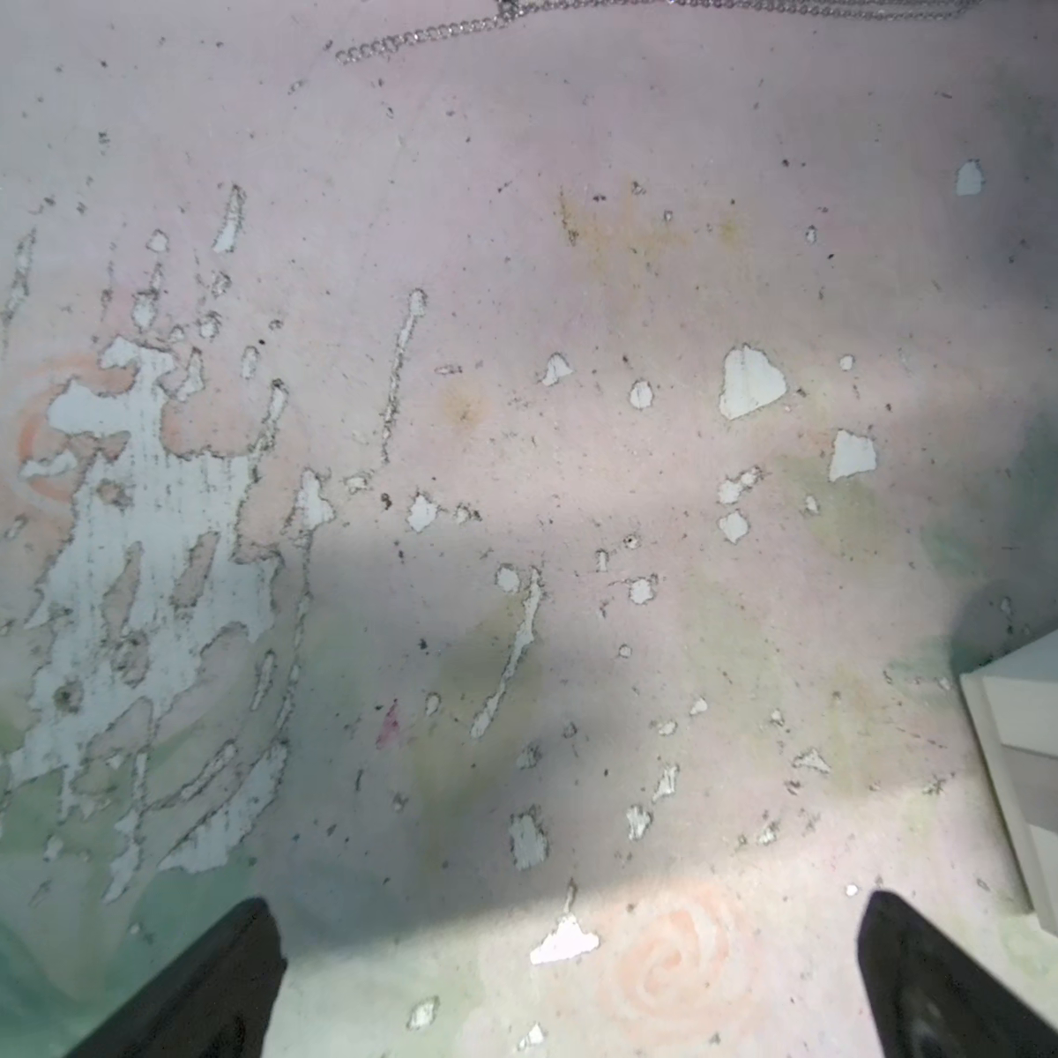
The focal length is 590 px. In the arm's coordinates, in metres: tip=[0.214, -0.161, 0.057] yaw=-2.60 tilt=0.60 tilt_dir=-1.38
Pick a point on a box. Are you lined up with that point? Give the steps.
Box: at (1040, 697)
Going straight down, the gripper lands at: (524, 816)
Gap right in the picture ≈ 0.119 m
Gap up in the picture ≈ 0.024 m
Picture right, in the arm's axes = (cos(yaw), sin(yaw)) = (cos(-2.60), sin(-2.60)) = (-0.857, -0.516)
Picture up, in the arm's axes = (-sin(yaw), cos(yaw)) = (0.516, -0.857)
Move = gap right × picture right + gap up × picture up = 0.119 × (-0.857, -0.516) + 0.024 × (0.516, -0.857) = (-0.090, -0.082) m
New position = tip + move = (0.214, -0.161) + (-0.090, -0.082) = (0.124, -0.243) m
Length of the move = √((-0.090)² + (-0.082)²) = 0.122 m
Lined up (within 0.02 m)? 0.122 ≥ 0.02, so no
